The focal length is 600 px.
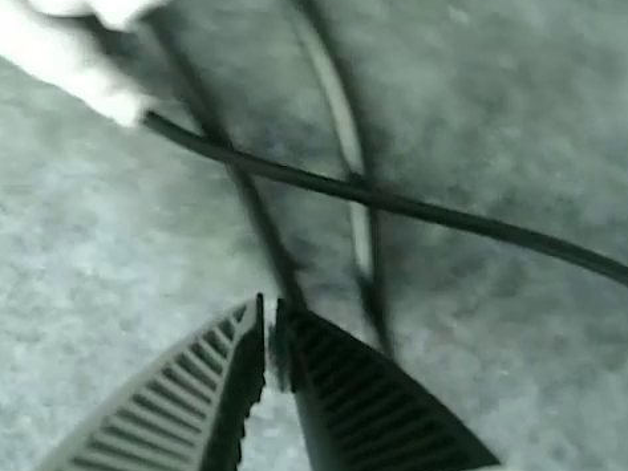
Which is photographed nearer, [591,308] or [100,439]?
[100,439]

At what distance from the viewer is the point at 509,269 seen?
0.110 m

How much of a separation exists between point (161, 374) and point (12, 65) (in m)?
0.068

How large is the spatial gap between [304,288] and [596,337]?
0.054m

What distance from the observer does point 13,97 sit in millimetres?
120

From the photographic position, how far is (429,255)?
0.112 metres

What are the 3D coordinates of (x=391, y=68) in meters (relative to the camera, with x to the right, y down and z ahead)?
(0.013, -0.029, 0.105)

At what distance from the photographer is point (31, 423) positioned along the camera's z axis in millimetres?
141

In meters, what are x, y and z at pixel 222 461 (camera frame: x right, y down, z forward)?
(-0.013, 0.033, 0.090)

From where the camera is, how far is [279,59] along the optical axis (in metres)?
0.108

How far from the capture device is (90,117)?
118 millimetres

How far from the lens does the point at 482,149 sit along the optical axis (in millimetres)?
106

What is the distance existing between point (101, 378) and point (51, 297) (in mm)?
21

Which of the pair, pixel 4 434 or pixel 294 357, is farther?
pixel 4 434

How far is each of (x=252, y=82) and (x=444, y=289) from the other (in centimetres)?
5.2

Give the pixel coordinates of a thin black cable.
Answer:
(248, 195)

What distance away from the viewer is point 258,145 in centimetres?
11.3
